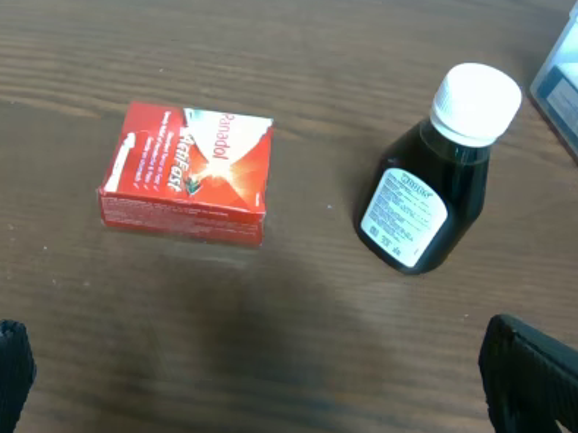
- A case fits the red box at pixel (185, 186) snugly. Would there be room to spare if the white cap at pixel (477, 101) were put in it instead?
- Yes
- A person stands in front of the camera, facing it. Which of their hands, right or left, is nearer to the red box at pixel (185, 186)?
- Right
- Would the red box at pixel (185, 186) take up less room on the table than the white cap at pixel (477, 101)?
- No
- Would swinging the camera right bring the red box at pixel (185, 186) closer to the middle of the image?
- No
